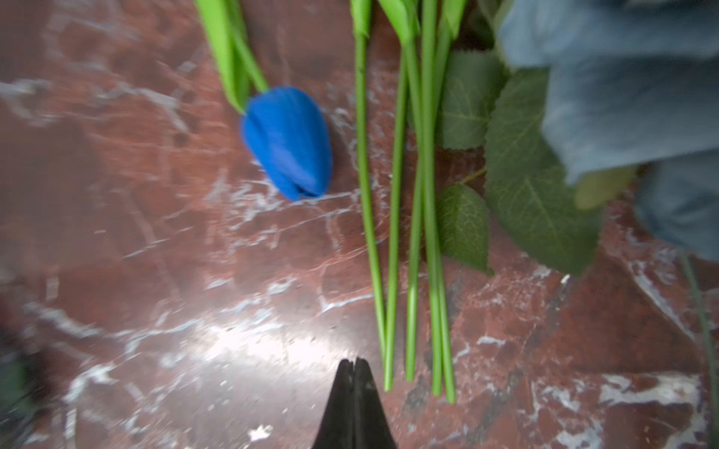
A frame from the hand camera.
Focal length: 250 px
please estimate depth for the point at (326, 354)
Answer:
Close to 14.7 centimeters.
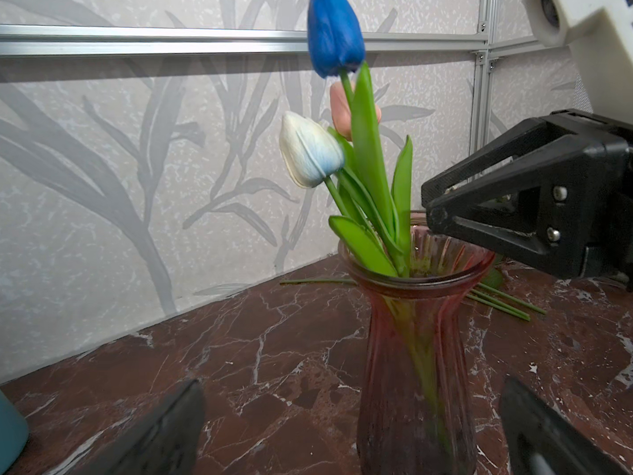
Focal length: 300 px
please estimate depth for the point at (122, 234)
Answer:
Close to 51.2 centimeters.
